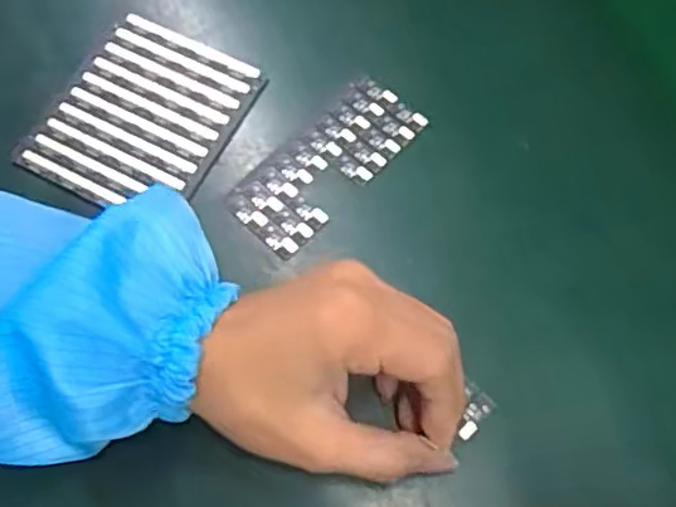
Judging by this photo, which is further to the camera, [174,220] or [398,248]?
[398,248]

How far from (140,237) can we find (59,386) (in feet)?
0.202

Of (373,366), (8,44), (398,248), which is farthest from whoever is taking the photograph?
(8,44)

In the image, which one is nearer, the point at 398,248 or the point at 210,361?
the point at 210,361

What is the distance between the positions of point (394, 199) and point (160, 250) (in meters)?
0.118

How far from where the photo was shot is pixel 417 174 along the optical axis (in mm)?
362

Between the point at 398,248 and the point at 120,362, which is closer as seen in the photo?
the point at 120,362

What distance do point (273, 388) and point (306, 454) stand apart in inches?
1.15

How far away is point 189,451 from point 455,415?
118 mm

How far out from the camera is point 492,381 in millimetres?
338

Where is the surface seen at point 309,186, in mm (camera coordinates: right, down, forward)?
(-14, -32, 360)

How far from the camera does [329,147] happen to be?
0.365 metres

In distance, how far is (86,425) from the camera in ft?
0.898

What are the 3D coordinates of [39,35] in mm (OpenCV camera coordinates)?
(-159, -116, 400)

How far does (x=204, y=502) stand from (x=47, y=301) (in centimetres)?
11.4

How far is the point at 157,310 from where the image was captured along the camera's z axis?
284mm

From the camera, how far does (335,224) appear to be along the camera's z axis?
13.88 inches

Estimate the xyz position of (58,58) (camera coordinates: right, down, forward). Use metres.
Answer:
(-0.146, -0.102, 0.391)

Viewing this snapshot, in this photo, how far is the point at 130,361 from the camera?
0.902 ft

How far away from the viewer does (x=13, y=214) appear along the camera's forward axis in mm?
317

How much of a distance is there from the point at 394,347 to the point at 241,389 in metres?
0.059

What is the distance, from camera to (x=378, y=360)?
0.861ft

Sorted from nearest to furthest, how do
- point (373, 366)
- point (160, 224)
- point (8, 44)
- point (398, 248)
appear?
point (373, 366), point (160, 224), point (398, 248), point (8, 44)
